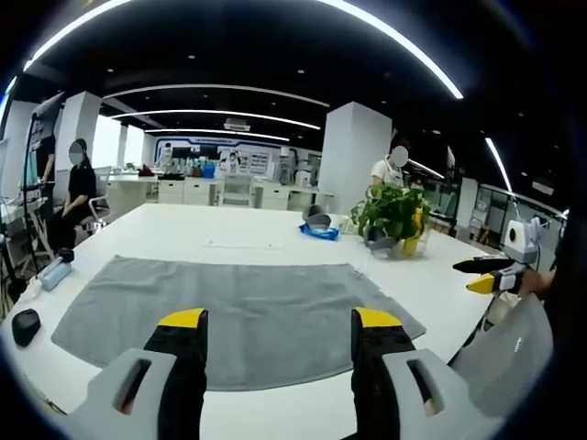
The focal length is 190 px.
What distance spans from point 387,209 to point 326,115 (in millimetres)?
4651

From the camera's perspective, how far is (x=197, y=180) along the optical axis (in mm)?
2714

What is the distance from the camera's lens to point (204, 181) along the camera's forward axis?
2.80 metres

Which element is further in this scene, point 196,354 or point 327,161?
point 327,161

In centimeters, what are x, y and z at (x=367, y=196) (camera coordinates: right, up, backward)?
(39.5, 12.9, -87.9)

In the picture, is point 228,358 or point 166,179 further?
point 166,179

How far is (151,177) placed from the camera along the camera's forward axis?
2.74 m

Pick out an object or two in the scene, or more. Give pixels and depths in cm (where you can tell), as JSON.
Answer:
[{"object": "white table", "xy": [212, 235], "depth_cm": 67.1}, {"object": "small case", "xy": [52, 271]}, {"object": "black mouse", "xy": [26, 325]}, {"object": "potted plant", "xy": [396, 215], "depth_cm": 69.2}, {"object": "grey towel", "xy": [229, 312], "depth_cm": 31.5}]

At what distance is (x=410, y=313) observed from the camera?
1.141ft

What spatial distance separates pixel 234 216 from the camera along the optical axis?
96.9 centimetres

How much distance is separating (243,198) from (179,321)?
282.5 cm

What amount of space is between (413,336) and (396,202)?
22.08 inches

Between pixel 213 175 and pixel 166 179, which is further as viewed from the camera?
pixel 213 175

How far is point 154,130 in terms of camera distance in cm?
474.1

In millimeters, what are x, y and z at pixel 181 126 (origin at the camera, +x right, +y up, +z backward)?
(-3344, 3105, -4989)

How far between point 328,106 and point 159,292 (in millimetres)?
4543

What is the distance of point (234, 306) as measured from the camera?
13.07 inches

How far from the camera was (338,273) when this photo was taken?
1.701 ft
